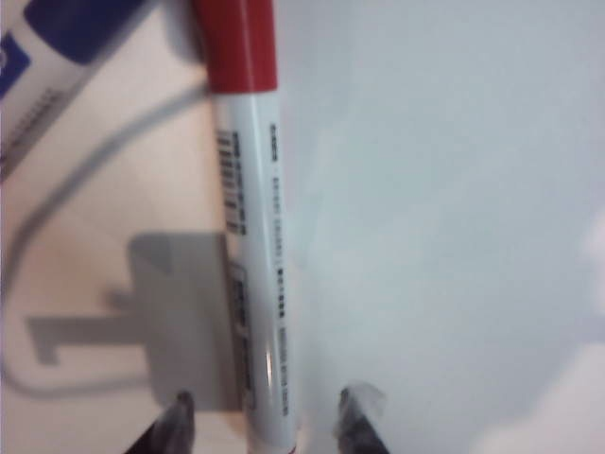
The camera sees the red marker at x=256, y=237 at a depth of 109 mm.
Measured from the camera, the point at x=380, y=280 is 124 mm away.
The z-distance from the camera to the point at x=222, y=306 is 127 mm.
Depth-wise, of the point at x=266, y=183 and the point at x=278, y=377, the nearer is the point at x=266, y=183.
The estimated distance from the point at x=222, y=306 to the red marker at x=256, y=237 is 30 mm.
